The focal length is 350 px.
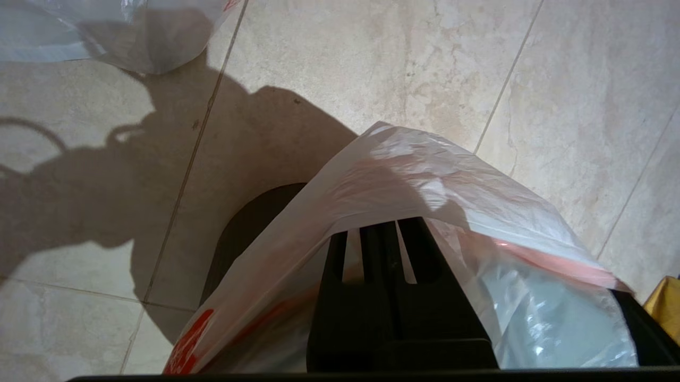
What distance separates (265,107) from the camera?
1.184 ft

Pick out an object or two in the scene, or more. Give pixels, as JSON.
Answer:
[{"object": "dark bin", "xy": [244, 234]}]

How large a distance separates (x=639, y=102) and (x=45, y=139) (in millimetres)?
738

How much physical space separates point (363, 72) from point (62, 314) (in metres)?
0.39

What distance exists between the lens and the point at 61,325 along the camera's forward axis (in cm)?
35.1

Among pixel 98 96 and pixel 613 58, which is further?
pixel 613 58

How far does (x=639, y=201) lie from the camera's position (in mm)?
560

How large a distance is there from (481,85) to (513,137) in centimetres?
8.8

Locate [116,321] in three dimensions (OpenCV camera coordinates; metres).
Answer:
(-0.227, 0.135, 0.365)

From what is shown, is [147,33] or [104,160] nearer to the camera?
[147,33]

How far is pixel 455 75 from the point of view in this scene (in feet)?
1.35

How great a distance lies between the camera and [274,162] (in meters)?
0.38

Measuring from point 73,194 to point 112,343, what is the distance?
0.16 m

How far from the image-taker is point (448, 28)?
15.61 inches

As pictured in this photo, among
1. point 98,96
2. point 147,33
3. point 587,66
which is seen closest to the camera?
point 147,33

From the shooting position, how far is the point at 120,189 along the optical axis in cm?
34.0

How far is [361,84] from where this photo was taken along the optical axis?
383 mm

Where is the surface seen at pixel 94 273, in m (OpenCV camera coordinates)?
(-0.239, 0.081, 0.349)
